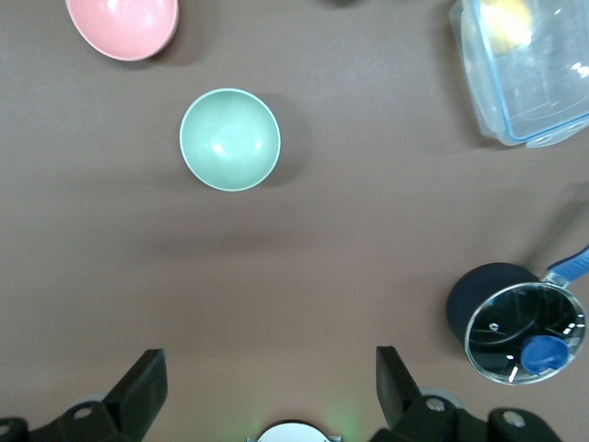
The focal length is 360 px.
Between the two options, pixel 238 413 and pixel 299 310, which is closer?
pixel 299 310

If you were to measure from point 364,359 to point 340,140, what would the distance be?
383mm

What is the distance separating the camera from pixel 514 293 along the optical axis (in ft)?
1.636

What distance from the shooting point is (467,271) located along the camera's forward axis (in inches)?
22.64

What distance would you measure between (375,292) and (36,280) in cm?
57.2

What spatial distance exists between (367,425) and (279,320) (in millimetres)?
280

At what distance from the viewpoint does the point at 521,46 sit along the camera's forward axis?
45.0cm

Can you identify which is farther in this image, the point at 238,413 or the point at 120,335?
the point at 238,413

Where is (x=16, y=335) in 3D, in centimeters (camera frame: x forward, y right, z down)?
(63.2, -49.6, 20.5)

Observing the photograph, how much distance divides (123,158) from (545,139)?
1.936 feet

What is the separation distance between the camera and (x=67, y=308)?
0.615m

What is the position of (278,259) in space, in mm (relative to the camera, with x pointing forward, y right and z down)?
(578, -25, 62)

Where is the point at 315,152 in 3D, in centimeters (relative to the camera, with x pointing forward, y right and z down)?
(52.8, 3.1, -10.1)

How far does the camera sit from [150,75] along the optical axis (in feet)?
1.651

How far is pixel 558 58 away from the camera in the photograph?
0.458 m

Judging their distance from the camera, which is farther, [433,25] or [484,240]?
[484,240]

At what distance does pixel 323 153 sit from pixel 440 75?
19.3 centimetres

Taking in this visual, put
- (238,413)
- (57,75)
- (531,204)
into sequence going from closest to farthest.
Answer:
(57,75)
(531,204)
(238,413)

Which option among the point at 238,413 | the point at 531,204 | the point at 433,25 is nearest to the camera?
the point at 433,25

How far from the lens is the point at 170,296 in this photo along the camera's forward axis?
1.976ft

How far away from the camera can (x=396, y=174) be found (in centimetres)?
53.3

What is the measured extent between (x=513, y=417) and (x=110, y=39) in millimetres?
571

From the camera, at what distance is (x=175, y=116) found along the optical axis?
51.9 cm
